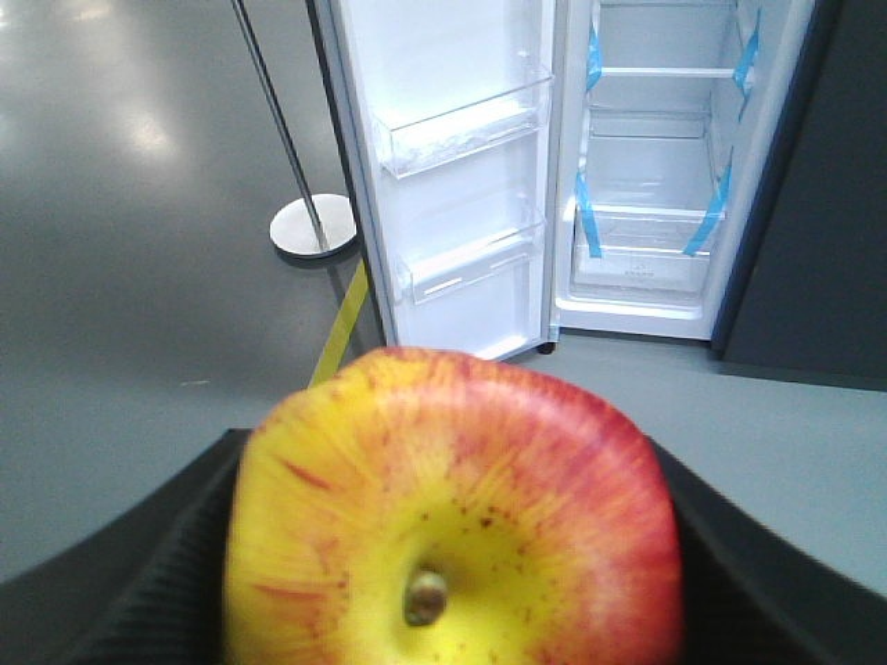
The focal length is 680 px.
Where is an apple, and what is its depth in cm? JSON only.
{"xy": [452, 498], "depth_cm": 8.9}
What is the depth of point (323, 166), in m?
2.27
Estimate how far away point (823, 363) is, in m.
1.44
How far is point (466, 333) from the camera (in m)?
1.43
